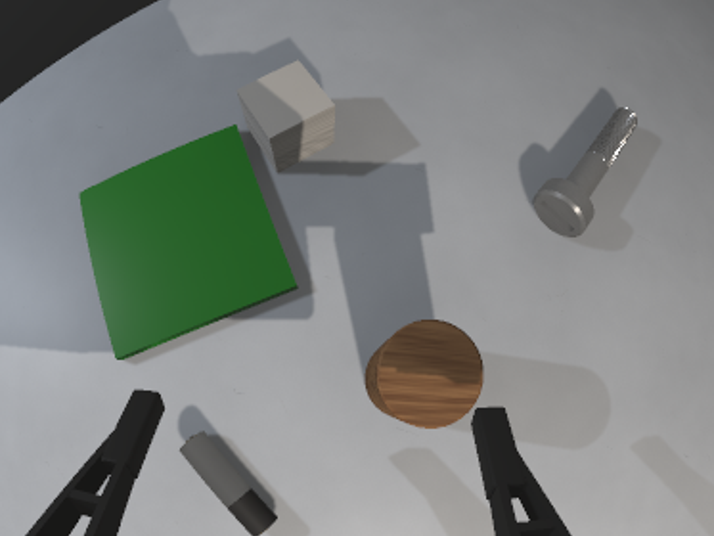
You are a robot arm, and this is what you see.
Depth estimate for the cube seen at (288, 115), please. Give it in metres. Digits only.

0.190

Depth estimate for the battery seen at (228, 485), please. Give it in metres. Digits only.

0.165

Depth estimate for the cylinder seen at (425, 374), please. Give it in metres. Digits only.

0.139

